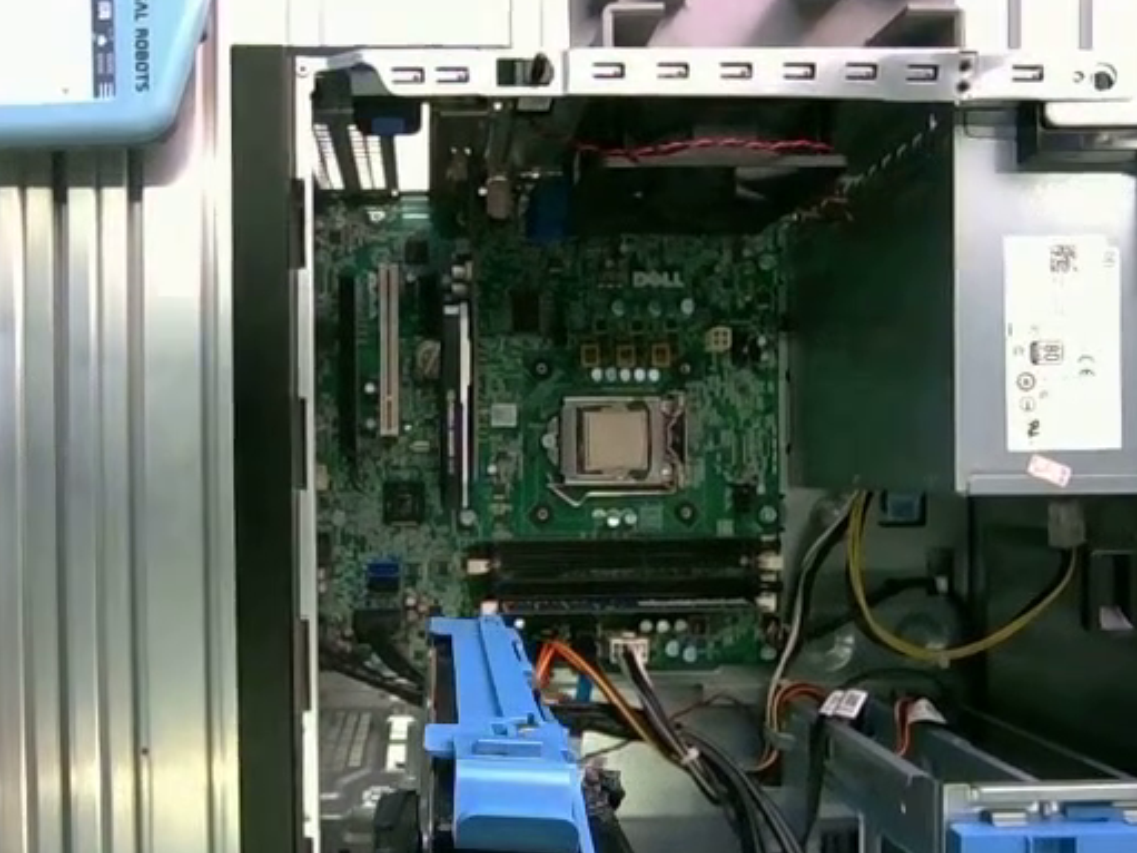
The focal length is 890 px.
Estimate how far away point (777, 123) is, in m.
0.312
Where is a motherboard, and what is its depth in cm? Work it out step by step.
Position in the image: (548, 450)
Opposite edges: (549, 239), (549, 635)
Size in the image = 635 − 239 = 396 px
Actual size ≈ 20.2 cm
Distance = focal length × actual size / size in the image = 890 × 20.2 / 396 = 45.4 cm
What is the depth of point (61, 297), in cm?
46.7
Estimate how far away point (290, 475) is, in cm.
29.9
